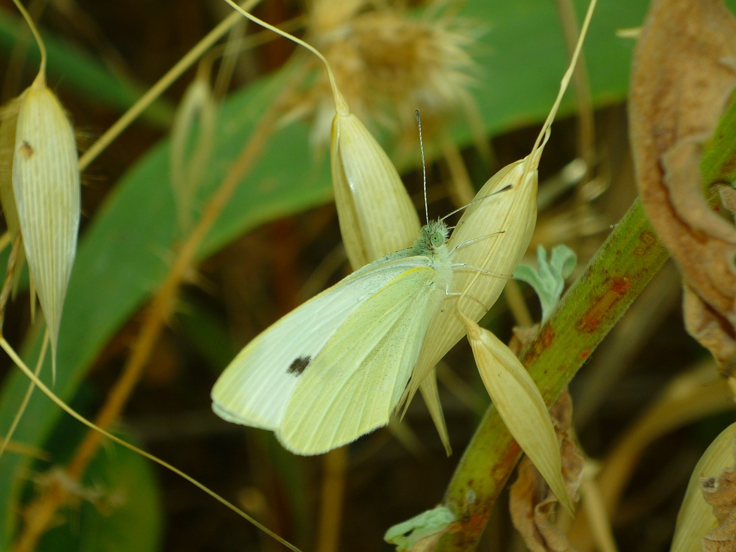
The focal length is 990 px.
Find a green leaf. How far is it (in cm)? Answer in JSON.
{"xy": [548, 276], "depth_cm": 8.7}
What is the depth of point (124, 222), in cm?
14.0
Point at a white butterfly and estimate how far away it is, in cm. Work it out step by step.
Pixel: (340, 351)
Edge pixels: (254, 426), (451, 256)
Size in pixels = √((451 − 254)² + (426 − 256)²) = 260 px
Physical size ≈ 2.9 cm
Depth = focal length × physical size ÷ size in pixels = 990 × 2.9 ÷ 260 = 11.0 cm
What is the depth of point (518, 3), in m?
0.146
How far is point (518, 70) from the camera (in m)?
0.141
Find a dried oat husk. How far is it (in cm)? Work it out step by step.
Pixel: (46, 197)
Edge pixels: (41, 73), (54, 372)
Size in pixels = √((54 − 41)² + (372 − 73)²) = 299 px
Physical size ≈ 2.7 cm
Depth = focal length × physical size ÷ size in pixels = 990 × 2.7 ÷ 299 = 8.9 cm
